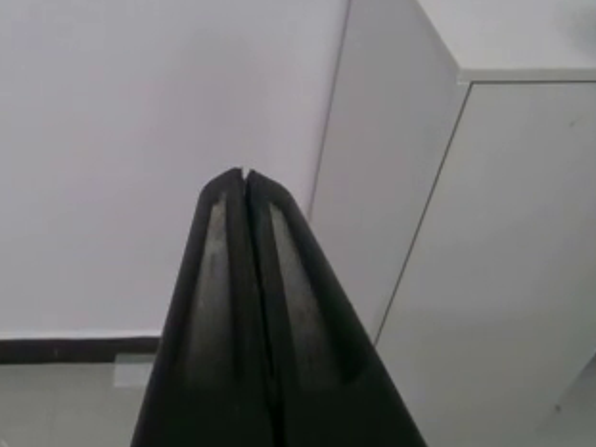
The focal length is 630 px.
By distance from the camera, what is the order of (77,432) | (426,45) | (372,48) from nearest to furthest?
(426,45) → (372,48) → (77,432)

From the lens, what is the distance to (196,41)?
590 mm

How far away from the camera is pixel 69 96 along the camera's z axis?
1.973ft

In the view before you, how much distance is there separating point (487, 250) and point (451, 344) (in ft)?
0.417

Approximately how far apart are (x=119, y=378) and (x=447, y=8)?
0.704 meters

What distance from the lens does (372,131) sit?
1.723 ft

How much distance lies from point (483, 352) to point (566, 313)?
0.249 feet

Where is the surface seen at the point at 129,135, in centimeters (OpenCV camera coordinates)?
(-18.1, -9.4, 64.6)

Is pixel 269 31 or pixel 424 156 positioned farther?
pixel 269 31

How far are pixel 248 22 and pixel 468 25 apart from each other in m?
0.247

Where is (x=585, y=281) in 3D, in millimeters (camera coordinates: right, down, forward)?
(226, 46, 541)

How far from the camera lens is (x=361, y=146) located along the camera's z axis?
56.1 centimetres

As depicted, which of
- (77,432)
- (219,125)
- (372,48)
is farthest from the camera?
(77,432)

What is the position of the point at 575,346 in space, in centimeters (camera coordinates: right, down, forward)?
(25.0, 11.3, 61.9)

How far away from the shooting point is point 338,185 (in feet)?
2.075

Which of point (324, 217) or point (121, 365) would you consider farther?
point (121, 365)

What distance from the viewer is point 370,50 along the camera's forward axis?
0.524 metres

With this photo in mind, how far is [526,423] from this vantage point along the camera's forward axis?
2.407 ft

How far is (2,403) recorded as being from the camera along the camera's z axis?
0.843 m

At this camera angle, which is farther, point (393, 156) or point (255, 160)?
point (255, 160)

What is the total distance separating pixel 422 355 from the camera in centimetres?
58.6

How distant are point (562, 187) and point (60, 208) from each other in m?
0.516
